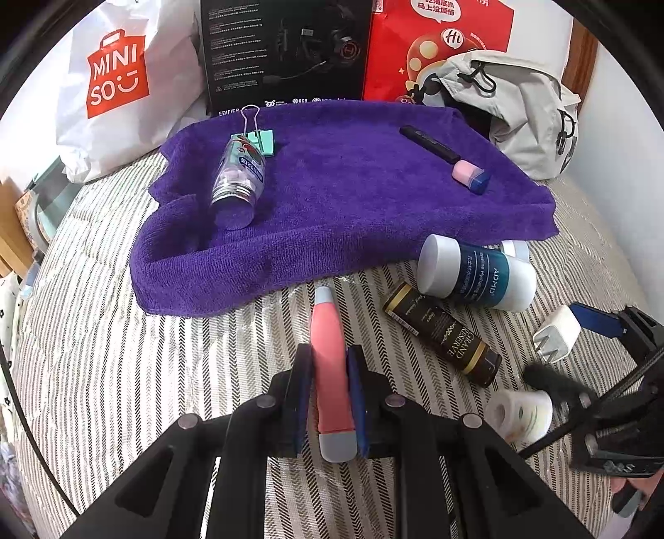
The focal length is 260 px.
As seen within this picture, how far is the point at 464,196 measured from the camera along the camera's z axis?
19.9 centimetres

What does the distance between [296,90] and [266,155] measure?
0.482ft

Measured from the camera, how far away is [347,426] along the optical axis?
10.1cm

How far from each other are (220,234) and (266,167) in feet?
0.278

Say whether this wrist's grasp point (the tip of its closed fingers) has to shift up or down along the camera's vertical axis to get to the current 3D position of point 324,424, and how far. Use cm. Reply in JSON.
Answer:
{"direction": "down", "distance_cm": 2.6}

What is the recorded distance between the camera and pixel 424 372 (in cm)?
12.3

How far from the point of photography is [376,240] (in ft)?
0.428

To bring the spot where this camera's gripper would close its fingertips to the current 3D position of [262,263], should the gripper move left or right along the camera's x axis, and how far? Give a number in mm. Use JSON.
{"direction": "left", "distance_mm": 31}

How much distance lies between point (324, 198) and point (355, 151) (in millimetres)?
86

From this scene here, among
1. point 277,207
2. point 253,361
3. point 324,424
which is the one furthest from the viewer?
point 277,207

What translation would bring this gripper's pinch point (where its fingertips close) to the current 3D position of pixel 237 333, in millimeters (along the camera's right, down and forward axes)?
(-49, -9, 1)

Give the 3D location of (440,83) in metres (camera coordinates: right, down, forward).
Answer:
(0.156, -0.284, 0.243)

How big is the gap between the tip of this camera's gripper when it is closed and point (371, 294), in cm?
4.4

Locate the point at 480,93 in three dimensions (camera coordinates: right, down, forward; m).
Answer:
(0.185, -0.237, 0.199)

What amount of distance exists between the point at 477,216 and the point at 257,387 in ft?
0.541

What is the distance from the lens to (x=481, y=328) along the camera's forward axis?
0.137 meters

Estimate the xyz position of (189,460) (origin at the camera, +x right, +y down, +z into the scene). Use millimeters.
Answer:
(-36, 45, 48)

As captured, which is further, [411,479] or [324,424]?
[324,424]

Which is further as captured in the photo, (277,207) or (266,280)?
(277,207)

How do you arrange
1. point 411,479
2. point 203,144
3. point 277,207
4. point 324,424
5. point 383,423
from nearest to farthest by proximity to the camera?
point 411,479 → point 383,423 → point 324,424 → point 277,207 → point 203,144

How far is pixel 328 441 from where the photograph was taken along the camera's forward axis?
0.098 metres

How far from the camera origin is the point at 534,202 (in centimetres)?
17.5

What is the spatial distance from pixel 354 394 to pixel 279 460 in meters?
0.053

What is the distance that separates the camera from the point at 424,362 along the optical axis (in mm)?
126

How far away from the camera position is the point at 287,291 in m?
0.146

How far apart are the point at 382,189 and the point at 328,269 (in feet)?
0.327

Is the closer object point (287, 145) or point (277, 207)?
point (277, 207)
